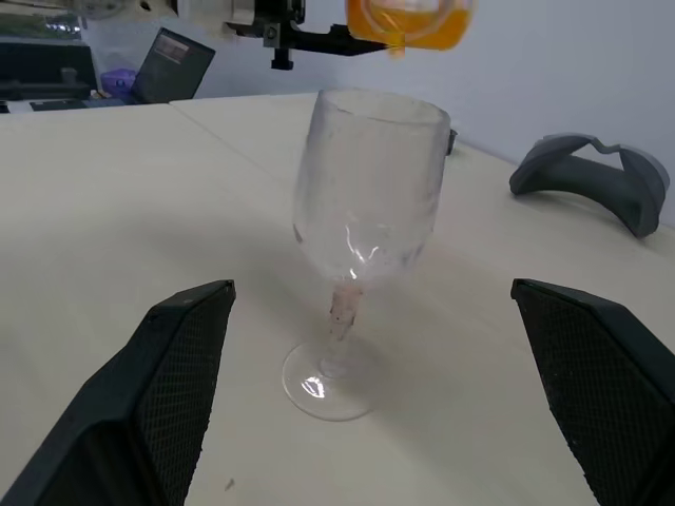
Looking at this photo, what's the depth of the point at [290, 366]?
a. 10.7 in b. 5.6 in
a.
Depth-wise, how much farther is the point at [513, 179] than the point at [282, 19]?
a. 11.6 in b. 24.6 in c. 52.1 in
a.
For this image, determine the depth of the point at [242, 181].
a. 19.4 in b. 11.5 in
a.
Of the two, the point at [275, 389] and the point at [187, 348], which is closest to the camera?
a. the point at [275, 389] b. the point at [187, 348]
b.
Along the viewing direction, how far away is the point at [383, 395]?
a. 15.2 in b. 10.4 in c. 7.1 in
b.
